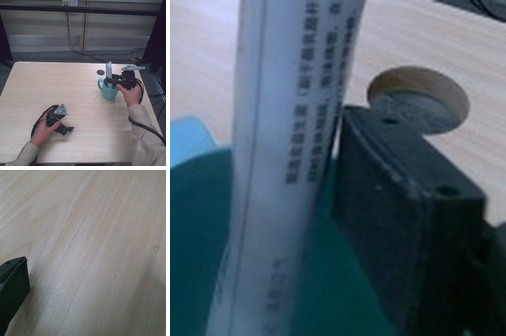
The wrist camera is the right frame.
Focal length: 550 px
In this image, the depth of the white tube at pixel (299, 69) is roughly 3.2 inches.
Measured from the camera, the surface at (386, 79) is 12.3 inches away.
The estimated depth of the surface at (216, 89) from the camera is 11.5 inches.
